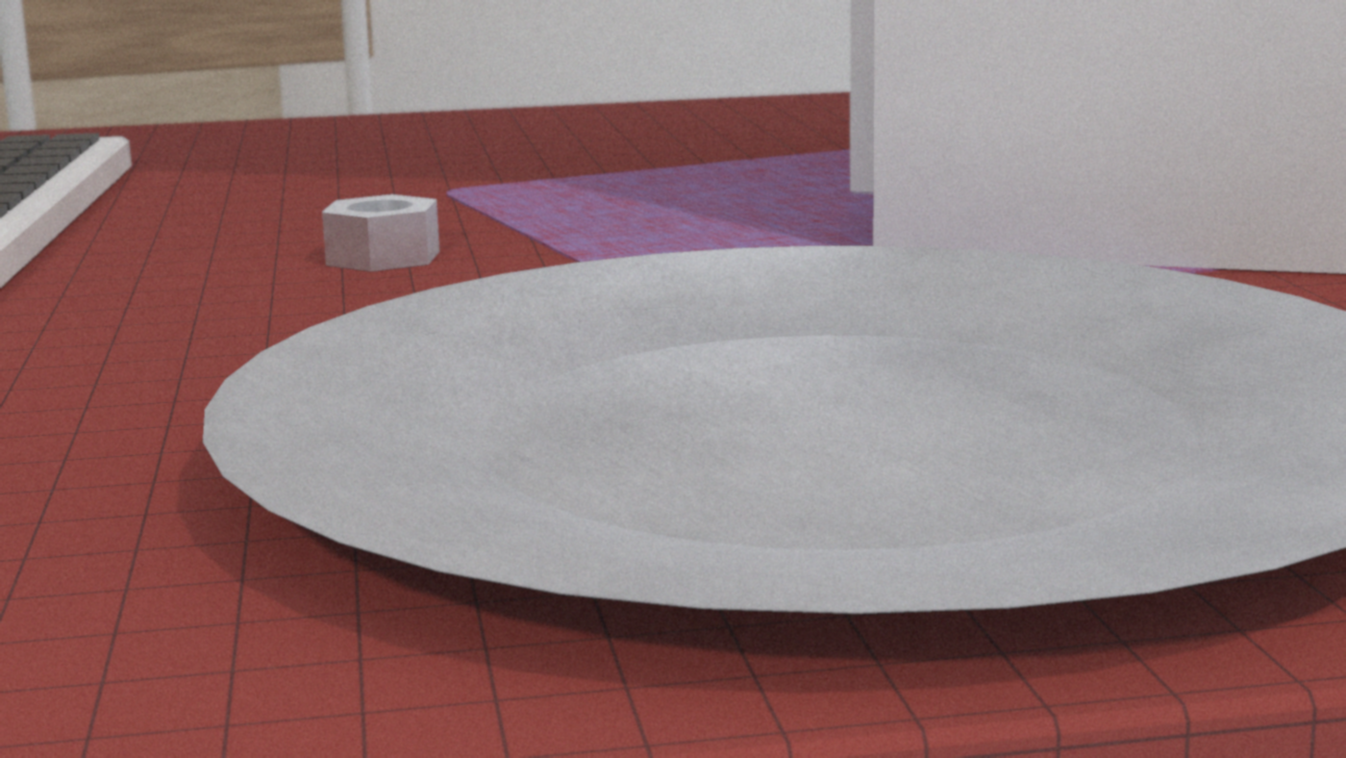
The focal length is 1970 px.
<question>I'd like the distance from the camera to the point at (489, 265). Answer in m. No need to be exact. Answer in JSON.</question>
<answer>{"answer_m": 0.61}</answer>
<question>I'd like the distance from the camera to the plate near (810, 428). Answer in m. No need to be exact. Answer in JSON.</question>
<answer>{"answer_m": 0.42}</answer>
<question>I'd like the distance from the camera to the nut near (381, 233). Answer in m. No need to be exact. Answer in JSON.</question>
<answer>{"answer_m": 0.60}</answer>
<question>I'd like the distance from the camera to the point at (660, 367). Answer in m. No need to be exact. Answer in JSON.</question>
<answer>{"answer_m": 0.47}</answer>
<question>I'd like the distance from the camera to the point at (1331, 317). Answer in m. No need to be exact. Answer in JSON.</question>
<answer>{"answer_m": 0.46}</answer>
